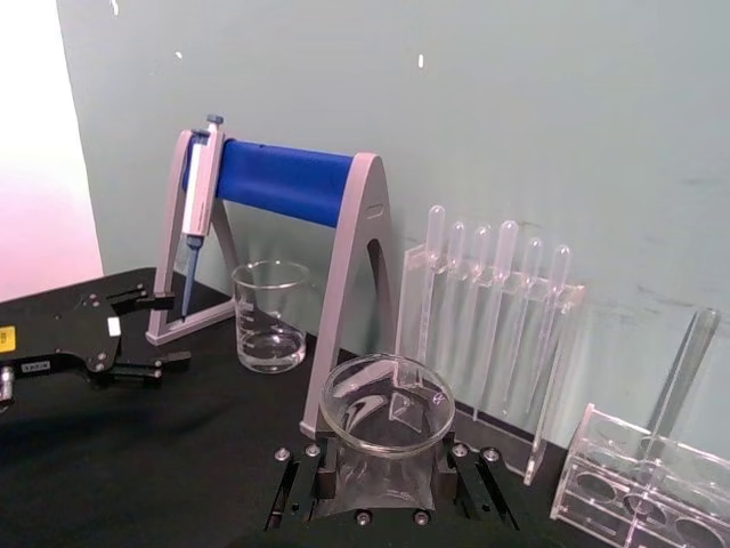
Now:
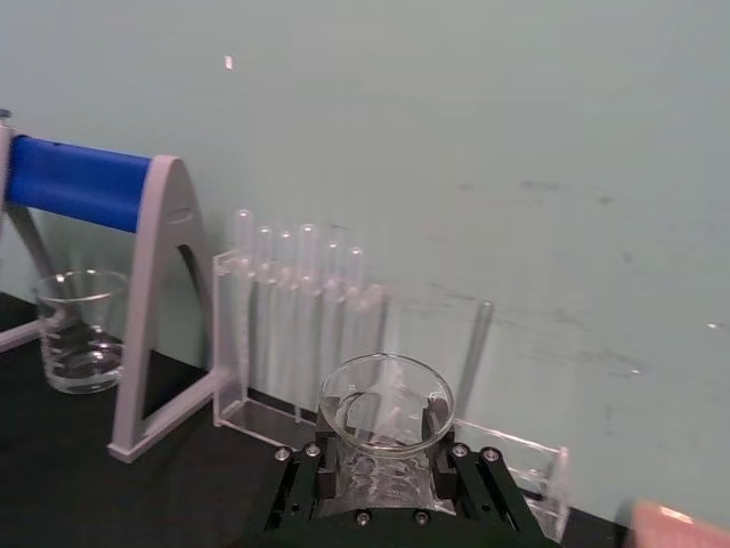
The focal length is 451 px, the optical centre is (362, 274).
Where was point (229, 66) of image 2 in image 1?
[421, 66]
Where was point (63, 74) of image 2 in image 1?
[258, 83]
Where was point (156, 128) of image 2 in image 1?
[342, 128]
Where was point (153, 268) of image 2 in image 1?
[350, 261]
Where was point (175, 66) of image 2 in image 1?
[365, 68]
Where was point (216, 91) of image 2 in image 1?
[405, 90]
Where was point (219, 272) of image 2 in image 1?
[408, 266]
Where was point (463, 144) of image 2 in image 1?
[696, 133]
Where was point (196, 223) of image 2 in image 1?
[386, 219]
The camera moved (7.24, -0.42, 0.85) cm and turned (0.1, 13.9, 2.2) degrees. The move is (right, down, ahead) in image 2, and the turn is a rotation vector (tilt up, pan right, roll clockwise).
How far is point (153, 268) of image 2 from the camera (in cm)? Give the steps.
In image 1: (350, 261)
Lens distortion: small
Corrected for the turn = (350, 261) rotated by (-0.1, -13.9, -2.2) degrees = (237, 264)
Disparity in x = 237 − 153 = 84 px
Pixels from centre = 237 − 362 = -125 px
Depth = (focal length × move right − pixels from centre × move ahead) ÷ disparity = (451 × 7.24 − (-125) × 0.85) ÷ 84 = (3265.24 − (-106.25)) ÷ 84 = 3371.49 ÷ 84 = 40.1 cm
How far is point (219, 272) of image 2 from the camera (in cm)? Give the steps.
In image 1: (408, 266)
Lens distortion: small
Corrected for the turn = (408, 266) rotated by (-0.1, -13.9, -2.2) degrees = (298, 267)
Disparity in x = 298 − 219 = 79 px
Pixels from centre = 298 − 362 = -64 px
Depth = (focal length × move right − pixels from centre × move ahead) ÷ disparity = (451 × 7.24 − (-64) × 0.85) ÷ 79 = (3265.24 − (-54.4)) ÷ 79 = 3319.64 ÷ 79 = 42.0 cm
